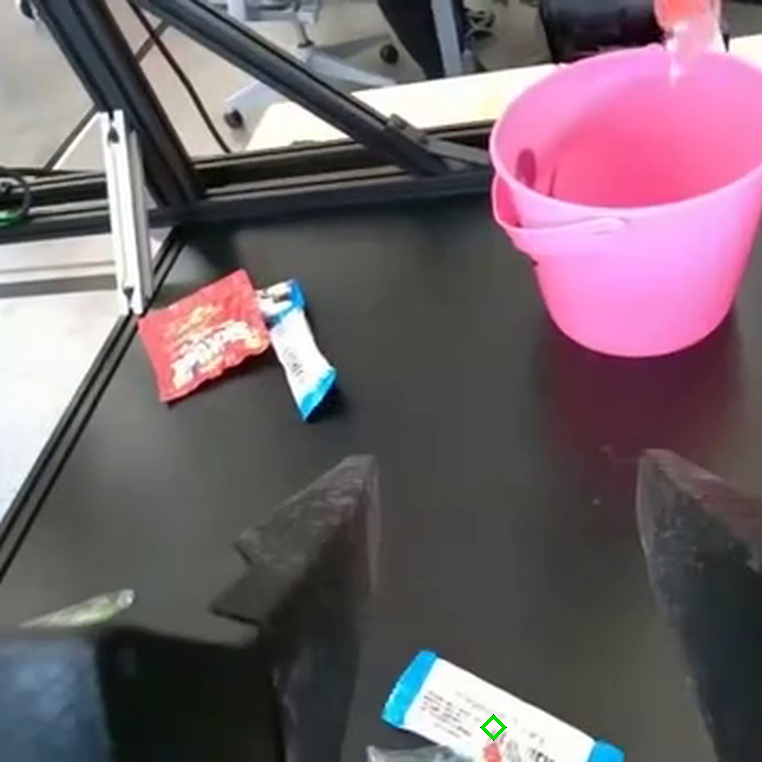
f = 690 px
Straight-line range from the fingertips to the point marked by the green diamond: twenty-one centimetres.
